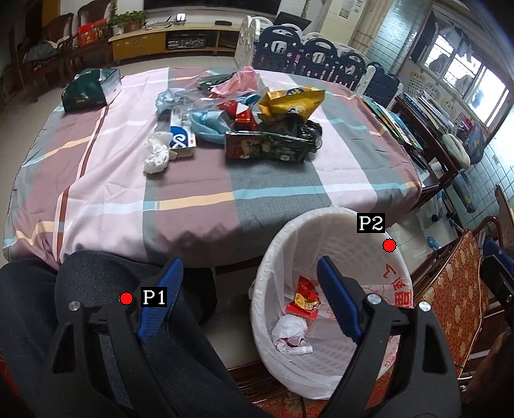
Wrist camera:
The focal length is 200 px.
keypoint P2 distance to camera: 27.0 centimeters
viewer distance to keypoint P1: 6.6 centimeters
